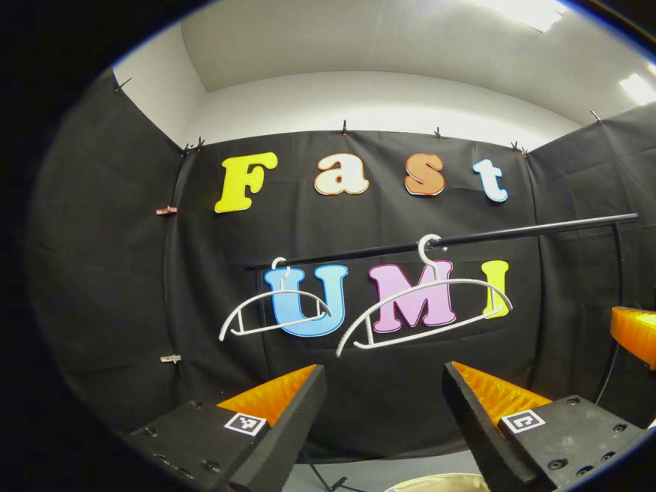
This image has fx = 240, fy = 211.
Question: Tell me how far into the scene the surface at column 233, row 163 sits, measured from the camera. Round it. Write numbers in words.
Answer: One hundred four centimetres

Question: The surface at column 522, row 345 and the surface at column 387, row 77: which is further from the camera?
Answer: The surface at column 387, row 77

Question: Please determine how far apart the surface at column 522, row 345 and the surface at column 233, row 163 are. Round it. Write numbers in words.
Answer: One hundred seventy-four centimetres

Question: Is the surface at column 224, row 397 out past 70 centimetres from the camera?
Answer: Yes

Question: Is the surface at column 379, row 121 in front of the surface at column 217, row 148, as seen from the camera?
Answer: No

